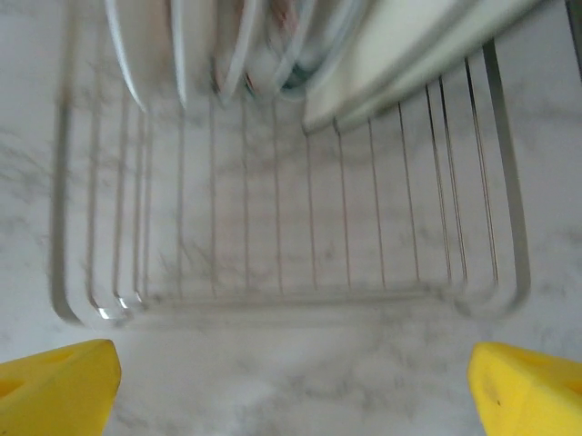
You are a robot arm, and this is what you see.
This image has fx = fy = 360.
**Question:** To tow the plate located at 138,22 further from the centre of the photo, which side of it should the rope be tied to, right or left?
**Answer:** left

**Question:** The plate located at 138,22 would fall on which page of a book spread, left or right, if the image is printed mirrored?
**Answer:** right

